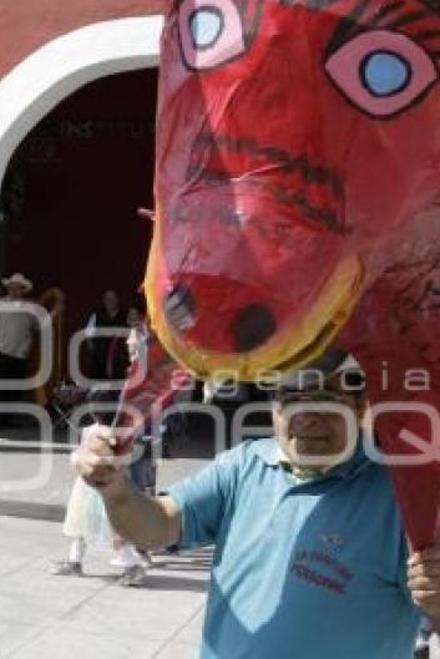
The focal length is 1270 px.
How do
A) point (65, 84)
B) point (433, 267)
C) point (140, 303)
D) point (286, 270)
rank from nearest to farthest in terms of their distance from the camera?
point (286, 270) → point (433, 267) → point (65, 84) → point (140, 303)

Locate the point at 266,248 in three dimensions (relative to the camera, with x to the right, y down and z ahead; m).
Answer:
(0.07, -0.12, 1.90)

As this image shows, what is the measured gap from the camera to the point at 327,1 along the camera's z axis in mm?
2108

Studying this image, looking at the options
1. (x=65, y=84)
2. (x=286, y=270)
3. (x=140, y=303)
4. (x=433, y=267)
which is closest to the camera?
(x=286, y=270)

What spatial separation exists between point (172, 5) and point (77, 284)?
12.3 meters

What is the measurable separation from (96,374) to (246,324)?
405 inches

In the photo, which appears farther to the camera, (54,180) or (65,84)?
(54,180)

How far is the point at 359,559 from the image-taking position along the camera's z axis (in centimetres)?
239

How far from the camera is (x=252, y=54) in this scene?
2082 mm

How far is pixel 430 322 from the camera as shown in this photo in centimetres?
228

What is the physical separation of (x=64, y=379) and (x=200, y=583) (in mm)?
6441

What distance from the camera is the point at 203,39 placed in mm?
2153

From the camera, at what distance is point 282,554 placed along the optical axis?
96.0 inches

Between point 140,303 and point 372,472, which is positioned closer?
point 372,472

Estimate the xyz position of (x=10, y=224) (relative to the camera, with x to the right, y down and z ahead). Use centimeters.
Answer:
(-240, -120, 1465)

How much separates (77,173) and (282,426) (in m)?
12.3

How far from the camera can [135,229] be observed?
14.3 m

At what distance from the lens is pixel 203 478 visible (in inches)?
104

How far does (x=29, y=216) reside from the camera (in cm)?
1463

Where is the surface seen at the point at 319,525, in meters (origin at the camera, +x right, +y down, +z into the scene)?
(0.19, 0.37, 2.42)

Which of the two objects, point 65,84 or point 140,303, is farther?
point 140,303

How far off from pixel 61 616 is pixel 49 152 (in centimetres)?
886

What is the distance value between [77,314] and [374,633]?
12.2 metres
